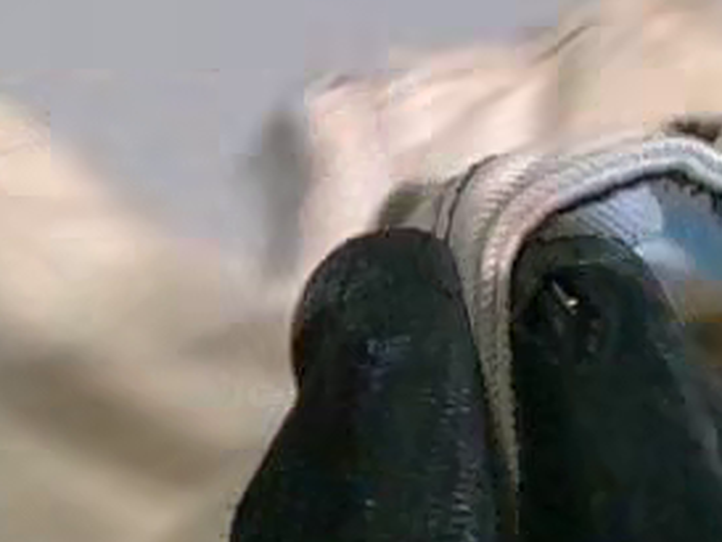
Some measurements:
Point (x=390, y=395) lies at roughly 67 millimetres from the camera.
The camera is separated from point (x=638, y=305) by 74 millimetres.
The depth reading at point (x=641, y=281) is 77 millimetres.
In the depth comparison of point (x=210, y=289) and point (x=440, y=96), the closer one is point (x=210, y=289).
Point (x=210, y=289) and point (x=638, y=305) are 226 millimetres apart.
